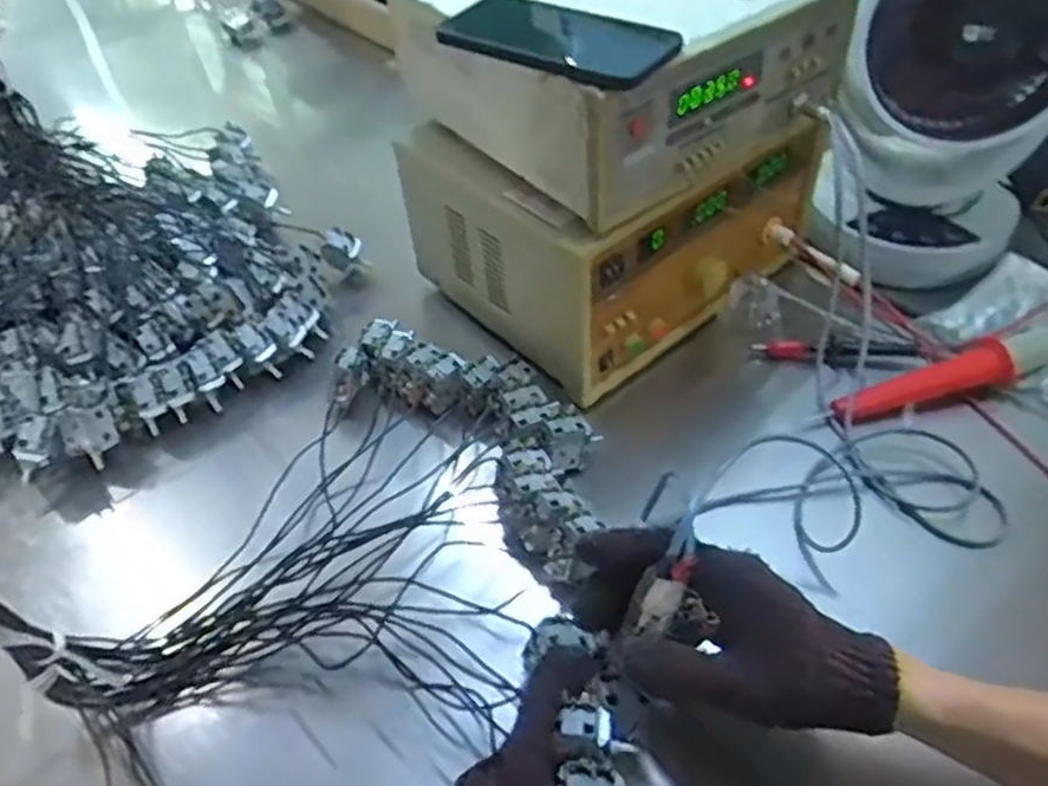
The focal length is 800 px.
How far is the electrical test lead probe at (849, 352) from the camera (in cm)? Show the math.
Edges: (752, 351), (927, 359)
Physical size ≈ 16.1 cm
Size in the image = √((927 − 752)² + (359 − 351)²) = 175 px
Distance = focal length × physical size ÷ size in the image = 800 × 16.1 ÷ 175 = 73.6 cm
